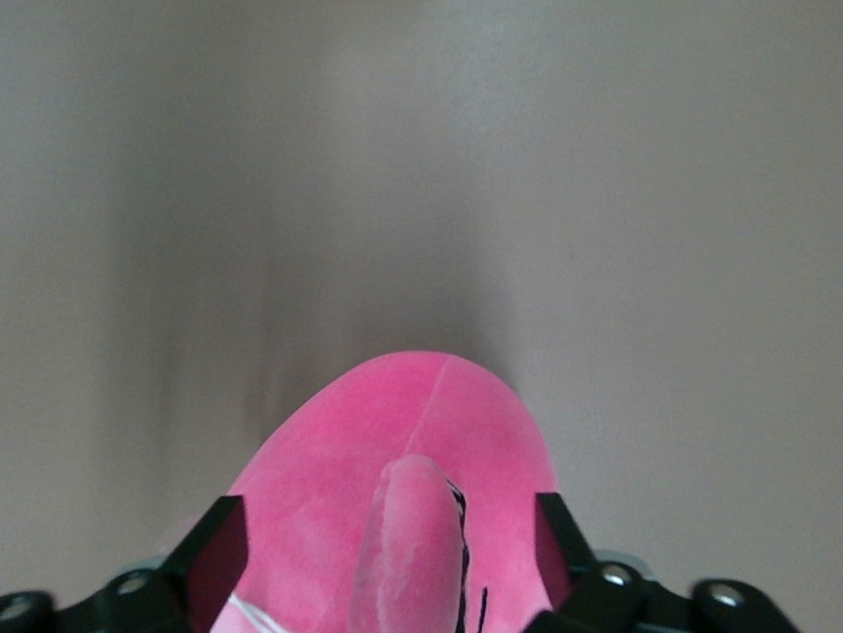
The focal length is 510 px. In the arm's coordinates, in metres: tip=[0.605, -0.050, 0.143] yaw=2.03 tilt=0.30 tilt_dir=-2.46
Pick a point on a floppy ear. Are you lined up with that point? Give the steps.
Floppy ear: at (411, 541)
Spot straight below the gripper: (398, 492)
Gap right in the image ~ 0.006 m
Gap up in the image ~ -0.015 m
Image right, in the arm's axes = (cos(yaw), sin(yaw)) = (cos(2.03), sin(2.03)) = (-0.443, 0.896)
Image up, in the arm's axes = (-sin(yaw), cos(yaw)) = (-0.896, -0.443)
Move = gap right * image right + gap up * image up = 0.006 * (-0.443, 0.896) + (-0.015) * (-0.896, -0.443) = (0.011, 0.012) m
Target = tip + move = (0.605, -0.050) + (0.011, 0.012) = (0.616, -0.038) m
Distance to move = sqrt(0.011**2 + 0.012**2) = 0.016 m
Lined up (within 0.02 m)? 0.016 < 0.02, so yes
